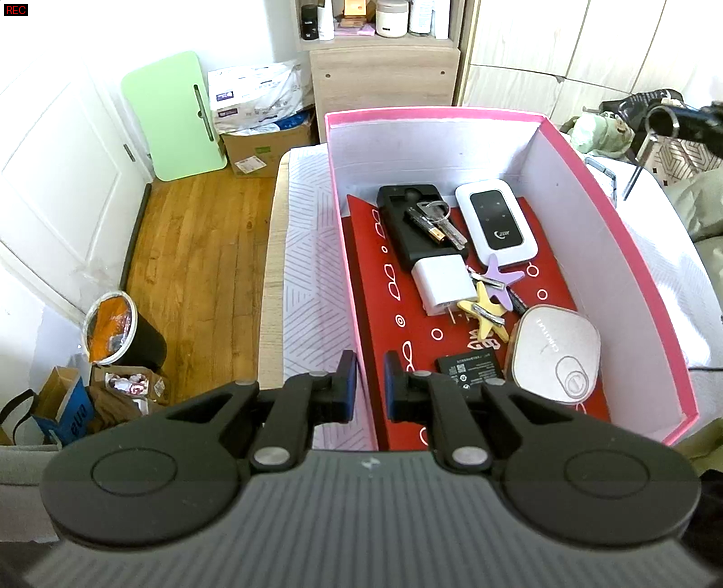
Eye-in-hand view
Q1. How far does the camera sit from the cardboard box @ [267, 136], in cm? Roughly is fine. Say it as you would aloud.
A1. one hundred sixteen centimetres

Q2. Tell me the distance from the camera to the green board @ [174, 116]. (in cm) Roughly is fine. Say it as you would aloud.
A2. one hundred thirteen centimetres

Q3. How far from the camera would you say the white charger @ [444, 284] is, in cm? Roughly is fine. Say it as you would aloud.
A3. twenty-six centimetres

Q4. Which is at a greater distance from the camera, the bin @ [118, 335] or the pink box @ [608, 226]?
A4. the bin

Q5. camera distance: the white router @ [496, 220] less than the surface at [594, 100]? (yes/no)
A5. yes

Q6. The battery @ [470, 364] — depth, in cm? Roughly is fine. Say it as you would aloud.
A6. twenty-three centimetres

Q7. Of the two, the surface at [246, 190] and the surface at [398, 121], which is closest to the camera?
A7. the surface at [398, 121]

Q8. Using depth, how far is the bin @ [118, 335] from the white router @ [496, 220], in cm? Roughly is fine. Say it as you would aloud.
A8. ninety-six centimetres

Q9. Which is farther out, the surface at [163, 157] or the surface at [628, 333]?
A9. the surface at [163, 157]

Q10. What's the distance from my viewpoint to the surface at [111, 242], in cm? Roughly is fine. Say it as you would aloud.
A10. one hundred four centimetres

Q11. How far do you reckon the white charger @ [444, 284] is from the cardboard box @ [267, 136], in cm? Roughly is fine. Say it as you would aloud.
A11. one hundred fourteen centimetres

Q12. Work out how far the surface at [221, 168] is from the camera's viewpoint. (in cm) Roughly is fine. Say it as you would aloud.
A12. one hundred thirty-nine centimetres

